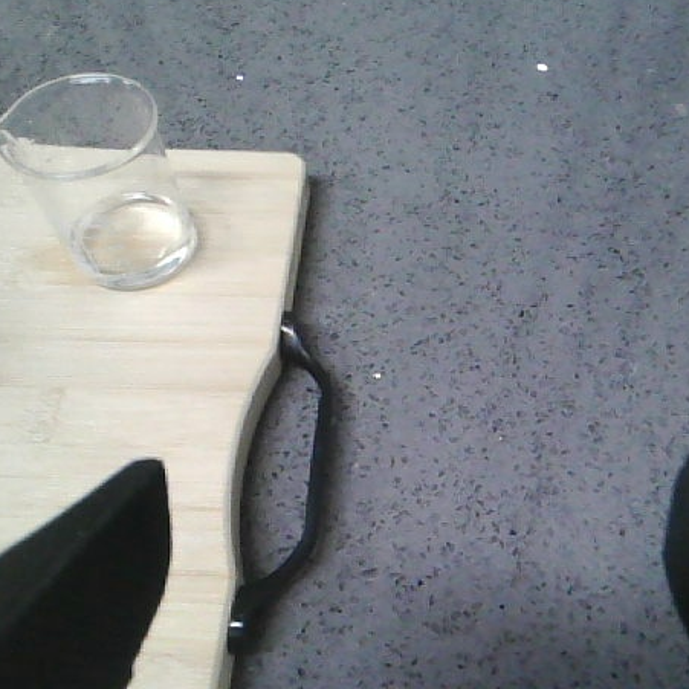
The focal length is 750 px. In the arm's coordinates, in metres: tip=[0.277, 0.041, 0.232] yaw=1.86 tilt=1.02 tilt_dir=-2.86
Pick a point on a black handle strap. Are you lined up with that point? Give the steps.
Black handle strap: pixel (254, 598)
Where the gripper would land if lowered straight down: (429, 682)
Error right in the image ≈ -0.049 m
Error up in the image ≈ 0.020 m
Image right, in the arm's axes = (cos(yaw), sin(yaw)) = (cos(1.86), sin(1.86)) = (-0.285, 0.958)
Image up, in the arm's axes = (-sin(yaw), cos(yaw)) = (-0.958, -0.285)
Move = error right × image right + error up × image up = -0.049 × (-0.285, 0.958) + 0.020 × (-0.958, -0.285) = (-0.005, -0.053) m
Target = tip + move = (0.277, 0.041) + (-0.005, -0.053) = (0.272, -0.012) m
Length of the move = √((-0.005)² + (-0.053)²) = 0.053 m
Lined up (within 0.02 m)? 0.053 ≥ 0.02, so no
